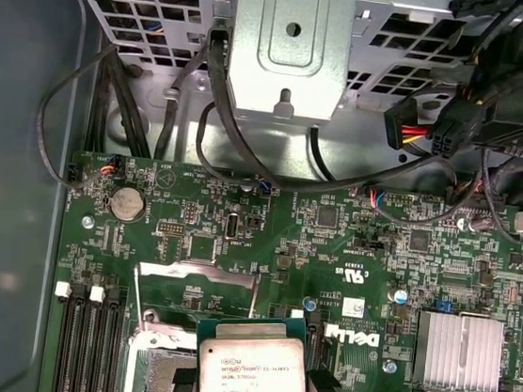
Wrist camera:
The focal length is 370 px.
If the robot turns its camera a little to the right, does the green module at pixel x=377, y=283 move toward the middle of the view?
yes

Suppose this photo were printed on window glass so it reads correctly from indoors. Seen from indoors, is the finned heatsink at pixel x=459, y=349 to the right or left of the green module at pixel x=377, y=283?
right

